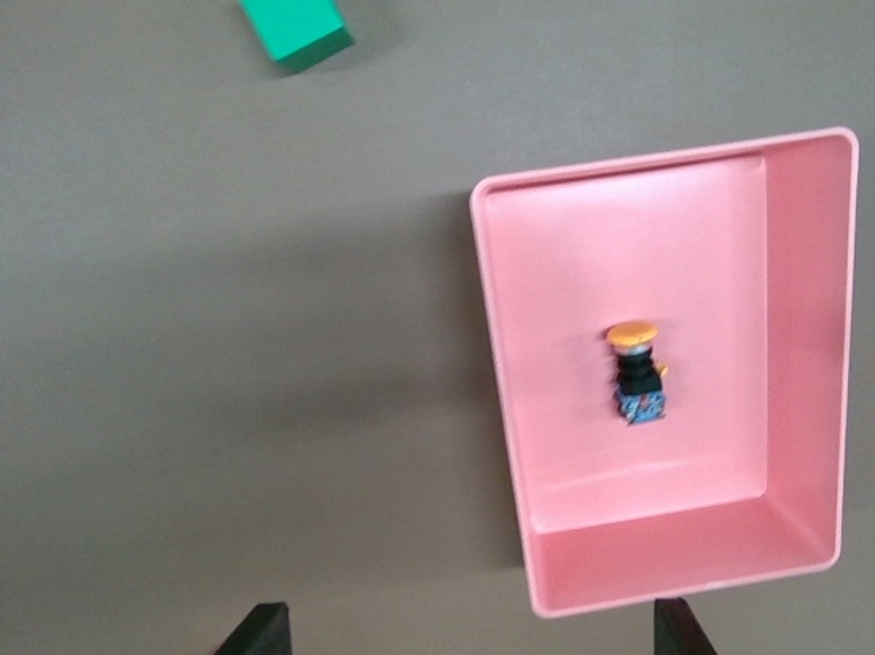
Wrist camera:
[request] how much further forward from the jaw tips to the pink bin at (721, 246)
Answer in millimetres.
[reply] That'd be 334mm.
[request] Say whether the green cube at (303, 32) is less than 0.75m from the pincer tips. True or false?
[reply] True.
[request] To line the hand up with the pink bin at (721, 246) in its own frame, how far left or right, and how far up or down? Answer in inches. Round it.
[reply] It's 7in to the right and 5in up.
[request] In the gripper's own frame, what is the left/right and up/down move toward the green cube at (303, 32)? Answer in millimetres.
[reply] You'd move 116mm to the left and 250mm up.
